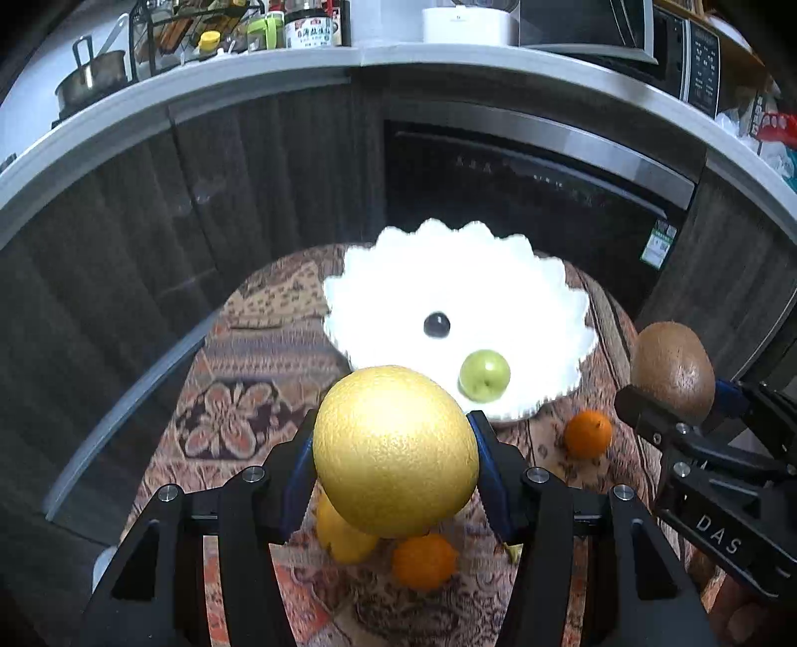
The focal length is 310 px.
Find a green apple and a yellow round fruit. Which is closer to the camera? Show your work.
Green apple: pixel (485, 374), depth ≈ 25.8 cm
Yellow round fruit: pixel (394, 443), depth ≈ 7.9 cm
Comparison: 7.9 < 25.8
Answer: yellow round fruit
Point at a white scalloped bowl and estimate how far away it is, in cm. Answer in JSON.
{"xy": [504, 299], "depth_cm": 36.3}
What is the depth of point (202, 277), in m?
0.41
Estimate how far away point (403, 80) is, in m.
0.42
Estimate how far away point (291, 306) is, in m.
0.38
